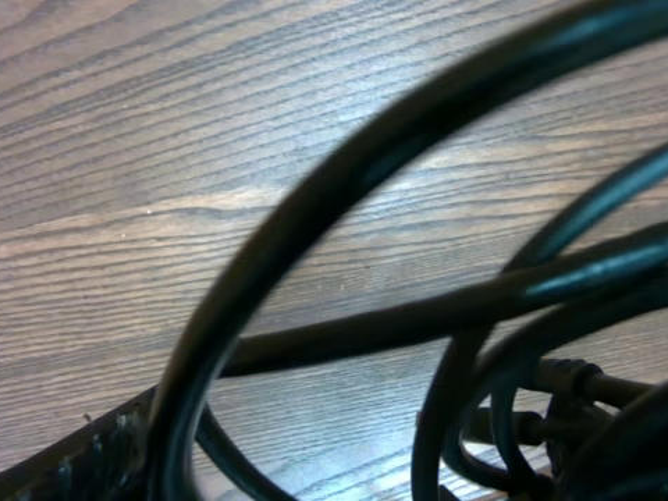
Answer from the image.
> Depth of point <333, 395> from the viewer? Use a full sentence.
From the lens, point <333, 395> is about 27.1 cm away.
> What's the camera depth reading for point <189, 46>? Use a full sentence.
Point <189, 46> is at a depth of 25.4 cm.
> If I'm looking through this camera, how far away is point <109, 54>? Use a full sentence.
In this image, the depth of point <109, 54> is roughly 25.5 cm.
> Compute the depth of point <561, 146> in camera coordinates. Use a full sentence.
The distance between the lens and point <561, 146> is 25.9 cm.
> Tell me the distance from the viewpoint to point <59, 144>. Use a full sentence.
Point <59, 144> is at a depth of 25.9 cm.
> How distant is point <189, 46> from point <407, 64>? Use a full sentence.
The Euclidean distance from point <407, 64> to point <189, 46> measures 12.0 cm.
